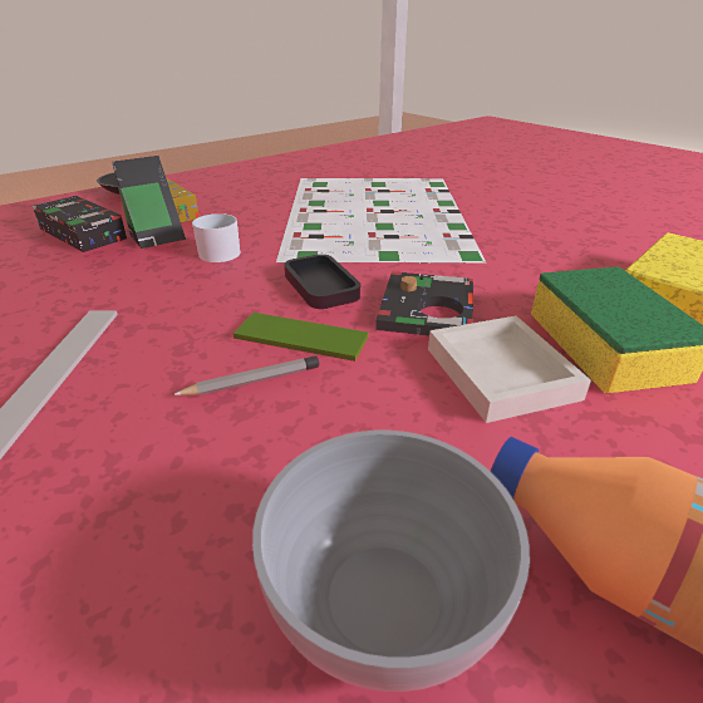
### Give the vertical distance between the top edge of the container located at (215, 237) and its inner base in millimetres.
32 millimetres

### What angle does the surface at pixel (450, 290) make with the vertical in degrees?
89°

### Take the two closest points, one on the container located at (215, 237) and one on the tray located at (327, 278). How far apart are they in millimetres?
66 millimetres

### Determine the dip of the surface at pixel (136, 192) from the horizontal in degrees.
60°

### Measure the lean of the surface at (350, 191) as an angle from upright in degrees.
90°

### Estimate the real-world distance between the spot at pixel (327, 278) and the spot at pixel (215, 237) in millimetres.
120 millimetres

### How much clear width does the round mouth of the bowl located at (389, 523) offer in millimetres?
96 millimetres

